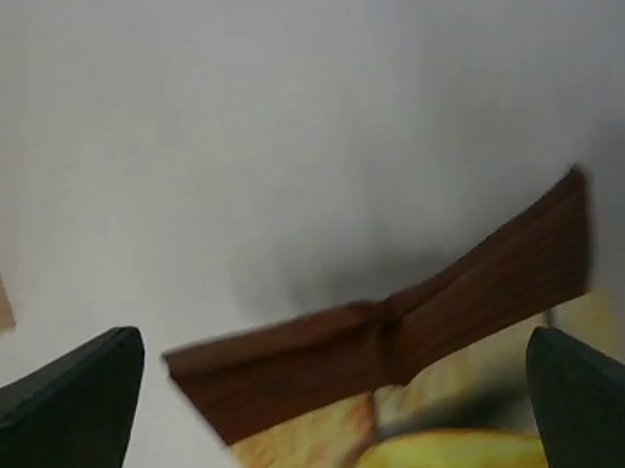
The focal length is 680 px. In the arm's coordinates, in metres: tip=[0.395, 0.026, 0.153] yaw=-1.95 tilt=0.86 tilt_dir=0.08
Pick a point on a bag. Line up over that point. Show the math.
Bag: pixel (380, 414)
Going straight down, the gripper lands at: (466, 276)
Gap right in the picture ≈ -0.018 m
Gap up in the picture ≈ -0.042 m
Picture right, in the arm's axes = (cos(yaw), sin(yaw)) = (cos(-1.95), sin(-1.95)) = (-0.370, -0.929)
Picture up, in the arm's axes = (-sin(yaw), cos(yaw)) = (0.929, -0.370)
Move = gap right * picture right + gap up * picture up = -0.018 * (-0.370, -0.929) + (-0.042) * (0.929, -0.370) = (-0.032, 0.032) m
Goal = tip + move = (0.395, 0.026) + (-0.032, 0.032) = (0.363, 0.058) m
Distance to move = sqrt((-0.032)^2 + 0.032^2) = 0.045 m
Lined up already (within 0.02 m)? 0.045 >= 0.02, so no
